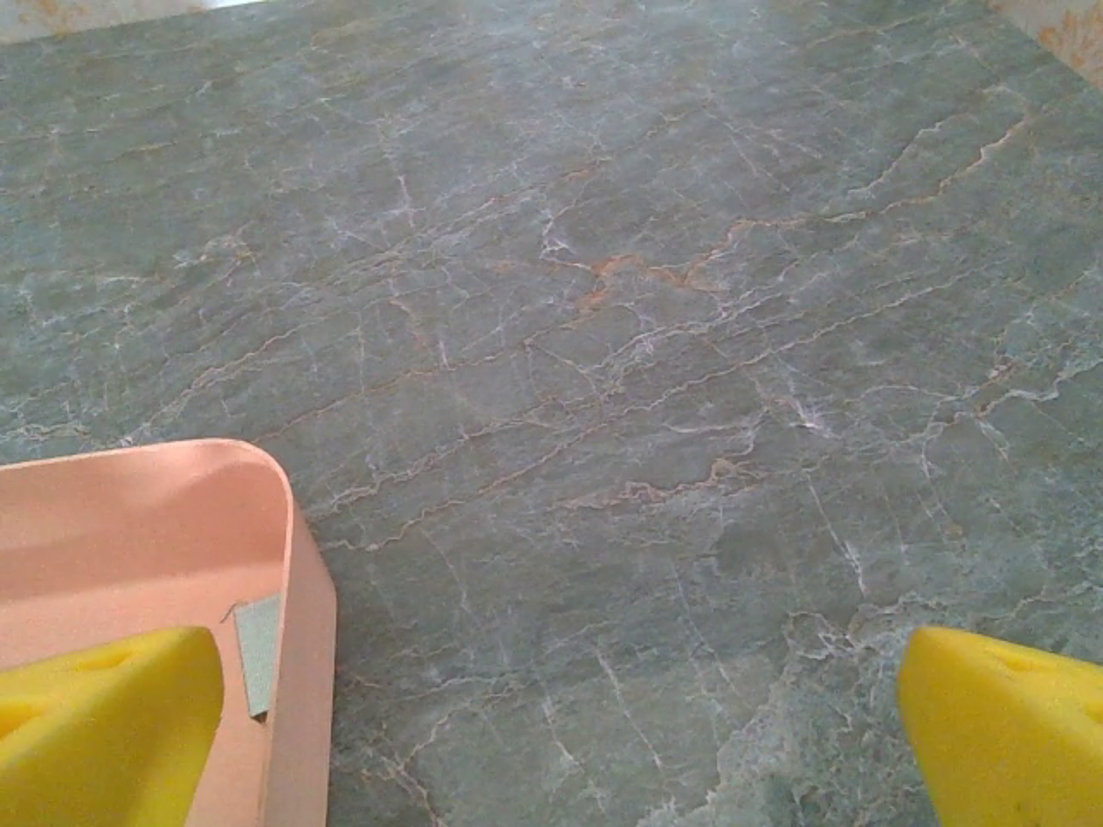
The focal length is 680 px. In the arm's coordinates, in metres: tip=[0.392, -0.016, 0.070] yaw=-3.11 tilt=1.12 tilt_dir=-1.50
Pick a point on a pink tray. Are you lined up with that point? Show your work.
Pink tray: at (131, 541)
Where the gripper would land if it went straight down: (587, 746)
Offset right in the image ≈ -0.102 m
Offset up in the image ≈ 0.040 m
Image right, in the arm's axes = (cos(yaw), sin(yaw)) = (cos(-3.11), sin(-3.11)) = (-1.000, -0.032)
Image up, in the arm's axes = (-sin(yaw), cos(yaw)) = (0.032, -1.000)
Move = offset right · image right + offset up · image up = -0.102 · (-1.000, -0.032) + 0.040 · (0.032, -1.000) = (0.103, -0.037) m
Target = tip + move = (0.392, -0.016) + (0.103, -0.037) = (0.495, -0.053) m
Distance to move = √(0.103² + (-0.037)²) = 0.109 m
Lined up (within 0.02 m)? 0.109 ≥ 0.02, so no
